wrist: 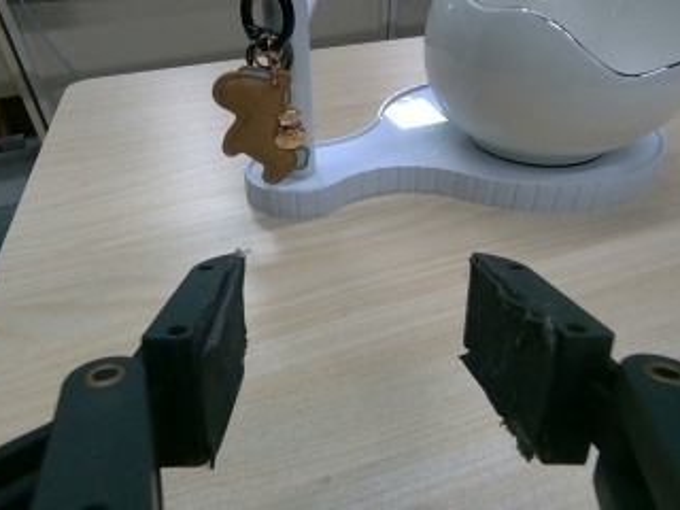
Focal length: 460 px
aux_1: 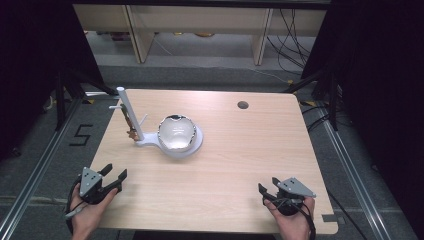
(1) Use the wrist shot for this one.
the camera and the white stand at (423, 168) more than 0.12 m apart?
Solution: yes
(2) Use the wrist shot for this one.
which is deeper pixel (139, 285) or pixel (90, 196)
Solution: pixel (90, 196)
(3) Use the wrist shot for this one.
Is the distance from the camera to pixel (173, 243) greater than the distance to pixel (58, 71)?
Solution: no
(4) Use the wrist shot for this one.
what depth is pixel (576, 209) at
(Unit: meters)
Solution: 0.243
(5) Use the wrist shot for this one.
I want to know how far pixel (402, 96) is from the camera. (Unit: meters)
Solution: 0.337
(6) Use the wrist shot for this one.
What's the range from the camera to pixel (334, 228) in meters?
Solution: 0.229
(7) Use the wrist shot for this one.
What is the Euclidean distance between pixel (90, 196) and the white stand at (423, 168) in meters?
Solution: 0.188
